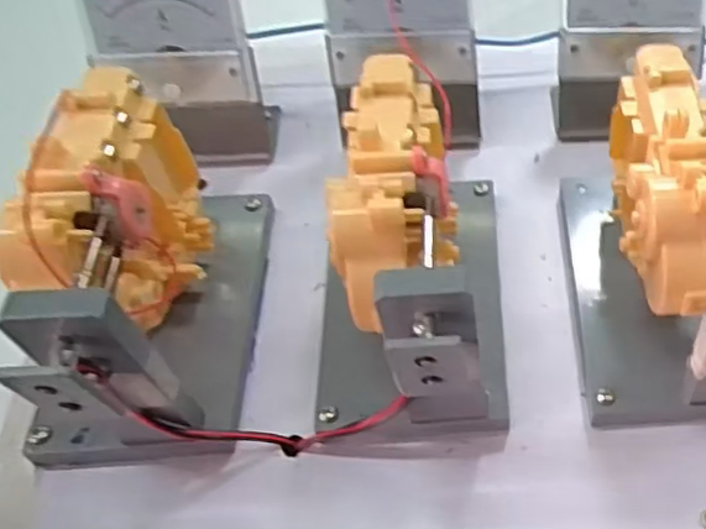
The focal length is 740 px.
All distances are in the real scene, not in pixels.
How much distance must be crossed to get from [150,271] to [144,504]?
7.9 cm

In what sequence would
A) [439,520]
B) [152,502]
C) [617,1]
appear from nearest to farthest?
1. [439,520]
2. [152,502]
3. [617,1]

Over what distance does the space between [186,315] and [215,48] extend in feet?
0.385

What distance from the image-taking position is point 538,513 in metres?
0.238

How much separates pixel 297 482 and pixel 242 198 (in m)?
0.131

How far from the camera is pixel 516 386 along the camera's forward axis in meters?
0.272

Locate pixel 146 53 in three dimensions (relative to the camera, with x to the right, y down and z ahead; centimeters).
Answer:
(-8.0, -8.5, 35.3)

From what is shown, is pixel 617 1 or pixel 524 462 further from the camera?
pixel 617 1

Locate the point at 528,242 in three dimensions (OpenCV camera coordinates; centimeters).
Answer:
(7.6, -0.9, 31.5)

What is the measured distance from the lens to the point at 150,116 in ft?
0.973

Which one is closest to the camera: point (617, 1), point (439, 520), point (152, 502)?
point (439, 520)

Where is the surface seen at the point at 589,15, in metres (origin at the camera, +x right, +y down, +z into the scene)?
(0.104, -0.109, 0.323)

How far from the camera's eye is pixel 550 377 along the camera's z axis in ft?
0.890

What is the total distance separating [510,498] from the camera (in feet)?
0.799

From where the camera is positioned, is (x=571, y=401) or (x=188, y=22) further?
(x=188, y=22)

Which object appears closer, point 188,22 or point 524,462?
point 524,462

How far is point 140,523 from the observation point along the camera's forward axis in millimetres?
266

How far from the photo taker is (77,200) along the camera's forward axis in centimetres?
25.5

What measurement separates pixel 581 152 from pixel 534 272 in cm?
7.6

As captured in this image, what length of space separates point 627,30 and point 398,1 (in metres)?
0.100

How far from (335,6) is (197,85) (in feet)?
0.224

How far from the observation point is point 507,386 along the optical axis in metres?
0.272

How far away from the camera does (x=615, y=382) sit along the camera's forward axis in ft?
0.839
